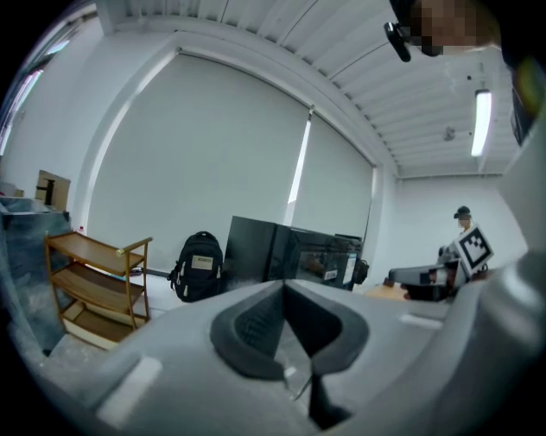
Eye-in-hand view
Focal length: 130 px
1. What is the distance between the camera and the spot at pixel (372, 198)? Give it in meters. Round it. Answer in a sentence.
Its depth is about 1.92 m.
2. Nearer to camera: the fridge at (290, 253), or the spot at pixel (382, 275)? Answer in a sentence.
The fridge at (290, 253) is the nearer one.
3. Please compare the spot at pixel (353, 281) and the spot at pixel (390, 240) and say which is nearer to the camera. Answer in a sentence.
I'd say the spot at pixel (353, 281).
